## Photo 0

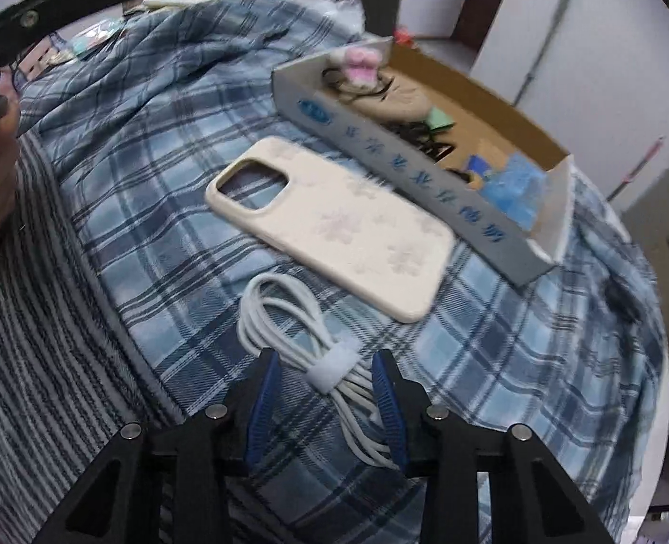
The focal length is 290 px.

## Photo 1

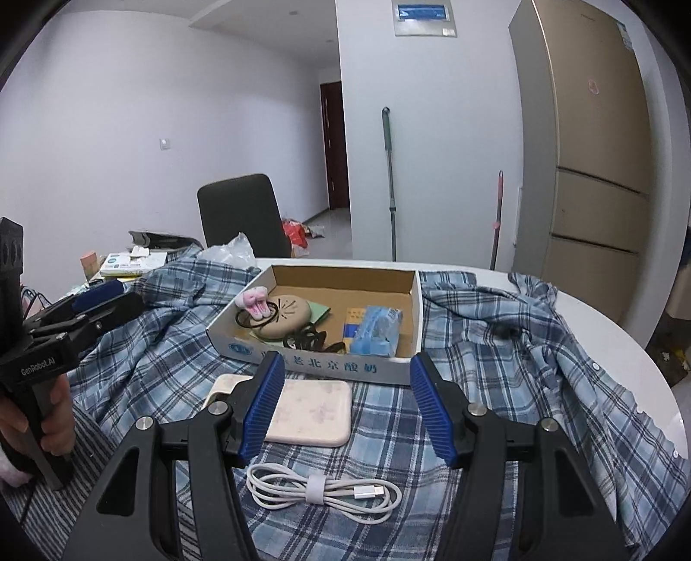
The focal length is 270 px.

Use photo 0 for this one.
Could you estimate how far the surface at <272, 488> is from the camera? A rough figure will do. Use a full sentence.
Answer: The surface at <272, 488> lies at roughly 103mm from the camera.
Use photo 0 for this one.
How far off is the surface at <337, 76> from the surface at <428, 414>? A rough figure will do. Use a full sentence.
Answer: The distance from the surface at <428, 414> to the surface at <337, 76> is 264mm.
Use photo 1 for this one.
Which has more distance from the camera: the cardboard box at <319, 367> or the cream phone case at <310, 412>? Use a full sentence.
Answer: Given the cream phone case at <310, 412> and the cardboard box at <319, 367>, the farther one from the lens is the cardboard box.
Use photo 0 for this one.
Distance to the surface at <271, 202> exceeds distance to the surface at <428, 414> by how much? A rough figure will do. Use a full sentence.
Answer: The front-to-back separation from the surface at <428, 414> back to the surface at <271, 202> is 86mm.
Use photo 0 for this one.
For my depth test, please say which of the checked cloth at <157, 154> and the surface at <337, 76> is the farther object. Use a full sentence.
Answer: Of the two, the checked cloth at <157, 154> and the surface at <337, 76>, the farther is the surface at <337, 76>.
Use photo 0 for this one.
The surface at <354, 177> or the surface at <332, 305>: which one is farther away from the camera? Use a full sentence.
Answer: Ranking the surface at <354, 177> and the surface at <332, 305> by depth, the farther comes out as the surface at <354, 177>.
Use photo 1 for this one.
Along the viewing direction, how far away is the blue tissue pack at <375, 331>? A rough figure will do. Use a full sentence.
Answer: The distance from the camera to the blue tissue pack at <375, 331> is 256mm.
